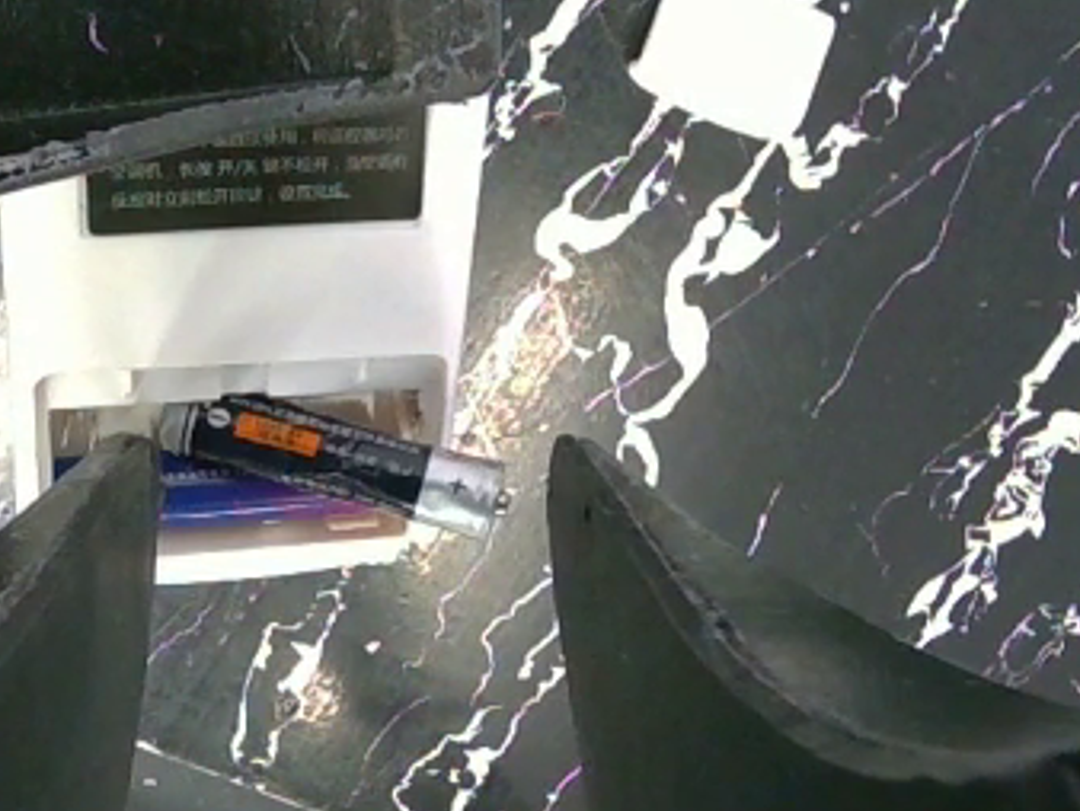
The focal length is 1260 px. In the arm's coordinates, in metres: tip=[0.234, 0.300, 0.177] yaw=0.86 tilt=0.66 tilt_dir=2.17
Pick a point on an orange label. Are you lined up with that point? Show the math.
Orange label: at (270, 429)
Where the gripper would land, going straight down: (358, 472)
Offset right in the image ≈ -0.010 m
Offset up in the image ≈ 0.006 m
Image right, in the arm's axes = (cos(yaw), sin(yaw)) = (cos(0.86), sin(0.86)) = (0.652, 0.758)
Image up, in the arm's axes = (-sin(yaw), cos(yaw)) = (-0.758, 0.652)
Move = offset right × image right + offset up × image up = -0.010 × (0.652, 0.758) + 0.006 × (-0.758, 0.652) = (-0.011, -0.004) m
Target = tip + move = (0.234, 0.300) + (-0.011, -0.004) = (0.223, 0.296) m
Distance to move = √((-0.011)² + (-0.004)²) = 0.012 m
Lined up (within 0.02 m)? 0.012 < 0.02, so yes
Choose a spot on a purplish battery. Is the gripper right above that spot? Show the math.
Purplish battery: at (231, 496)
Where the gripper would land, going straight down: (358, 472)
Offset right in the image ≈ -0.014 m
Offset up in the image ≈ -0.003 m
Image right, in the arm's axes = (cos(yaw), sin(yaw)) = (cos(0.86), sin(0.86)) = (0.652, 0.758)
Image up, in the arm's axes = (-sin(yaw), cos(yaw)) = (-0.758, 0.652)
Move = offset right × image right + offset up × image up = -0.014 × (0.652, 0.758) + (-0.003) × (-0.758, 0.652) = (-0.007, -0.013) m
Target = tip + move = (0.234, 0.300) + (-0.007, -0.013) = (0.227, 0.287) m
Distance to move = √((-0.007)² + (-0.013)²) = 0.015 m
Lined up (within 0.02 m)? 0.015 < 0.02, so yes
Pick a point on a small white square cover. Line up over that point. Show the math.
Small white square cover: at (746, 43)
Where the gripper would land, going straight down: (358, 472)
Offset right in the image ≈ 0.133 m
Offset up in the image ≈ 0.045 m
Image right, in the arm's axes = (cos(yaw), sin(yaw)) = (cos(0.86), sin(0.86)) = (0.652, 0.758)
Image up, in the arm's axes = (-sin(yaw), cos(yaw)) = (-0.758, 0.652)
Move = offset right × image right + offset up × image up = 0.133 × (0.652, 0.758) + 0.045 × (-0.758, 0.652) = (0.053, 0.130) m
Target = tip + move = (0.234, 0.300) + (0.053, 0.130) = (0.287, 0.430) m
Distance to move = √(0.053² + 0.130²) = 0.140 m
Lined up to begin with (within 0.02 m)? 0.140 ≥ 0.02, so no
